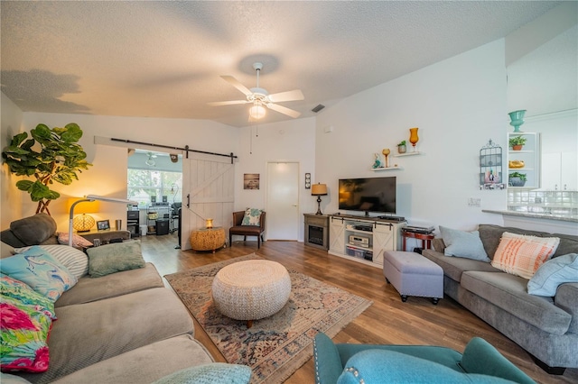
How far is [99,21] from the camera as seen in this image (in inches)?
71.7

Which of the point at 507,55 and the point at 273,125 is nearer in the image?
the point at 507,55

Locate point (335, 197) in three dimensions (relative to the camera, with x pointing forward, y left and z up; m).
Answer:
(4.64, -1.07, -0.14)

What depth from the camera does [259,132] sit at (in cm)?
541

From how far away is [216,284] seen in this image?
1940mm

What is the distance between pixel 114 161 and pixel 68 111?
988 mm

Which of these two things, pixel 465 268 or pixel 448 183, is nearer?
pixel 465 268

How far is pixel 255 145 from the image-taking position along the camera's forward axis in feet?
17.9

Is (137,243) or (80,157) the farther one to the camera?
(80,157)

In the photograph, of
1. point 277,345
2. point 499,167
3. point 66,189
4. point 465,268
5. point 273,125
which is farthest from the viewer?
point 273,125

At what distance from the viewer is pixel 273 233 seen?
17.5 ft

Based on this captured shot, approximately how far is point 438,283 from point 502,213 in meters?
1.34

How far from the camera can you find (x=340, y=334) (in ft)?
5.98

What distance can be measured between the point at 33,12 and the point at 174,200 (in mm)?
6576

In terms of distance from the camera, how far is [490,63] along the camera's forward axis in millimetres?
2697

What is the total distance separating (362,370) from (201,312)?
2179mm

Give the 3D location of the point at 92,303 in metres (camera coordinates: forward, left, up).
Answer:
(1.47, 1.43, -0.81)

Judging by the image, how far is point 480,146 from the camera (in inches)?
111

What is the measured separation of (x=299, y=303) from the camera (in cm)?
230

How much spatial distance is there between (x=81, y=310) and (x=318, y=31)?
3.16 meters

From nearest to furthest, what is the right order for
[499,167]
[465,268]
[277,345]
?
[277,345]
[465,268]
[499,167]

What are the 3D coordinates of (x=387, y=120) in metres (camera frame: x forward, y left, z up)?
(3.75, -1.84, 1.34)

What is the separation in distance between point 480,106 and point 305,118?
11.0ft
